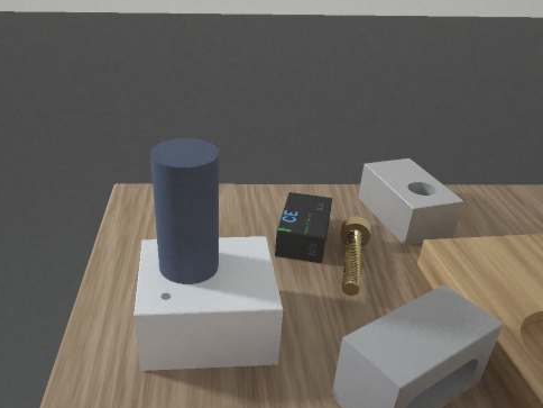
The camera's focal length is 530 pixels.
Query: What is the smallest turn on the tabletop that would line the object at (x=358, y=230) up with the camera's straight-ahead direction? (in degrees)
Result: 8
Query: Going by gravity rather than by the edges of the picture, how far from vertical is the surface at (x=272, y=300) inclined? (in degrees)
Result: 90
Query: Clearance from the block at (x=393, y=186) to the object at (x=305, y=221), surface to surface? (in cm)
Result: 4
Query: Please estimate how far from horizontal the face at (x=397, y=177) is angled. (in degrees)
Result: 0
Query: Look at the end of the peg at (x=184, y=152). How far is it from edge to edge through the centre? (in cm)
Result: 3
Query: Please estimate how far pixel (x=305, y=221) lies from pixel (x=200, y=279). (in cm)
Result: 10
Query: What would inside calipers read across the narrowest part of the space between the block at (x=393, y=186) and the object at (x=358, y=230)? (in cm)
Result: 2
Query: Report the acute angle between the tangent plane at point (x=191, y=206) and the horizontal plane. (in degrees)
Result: 90
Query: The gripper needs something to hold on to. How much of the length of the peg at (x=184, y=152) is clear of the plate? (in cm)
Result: 6
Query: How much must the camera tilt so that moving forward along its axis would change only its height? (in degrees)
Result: 60
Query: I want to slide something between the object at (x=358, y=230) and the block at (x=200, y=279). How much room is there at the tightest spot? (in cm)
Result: 4
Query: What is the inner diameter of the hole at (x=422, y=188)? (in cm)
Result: 2
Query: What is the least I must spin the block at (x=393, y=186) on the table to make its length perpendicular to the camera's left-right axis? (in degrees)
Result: 22
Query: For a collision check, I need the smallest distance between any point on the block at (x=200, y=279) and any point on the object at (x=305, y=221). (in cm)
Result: 3
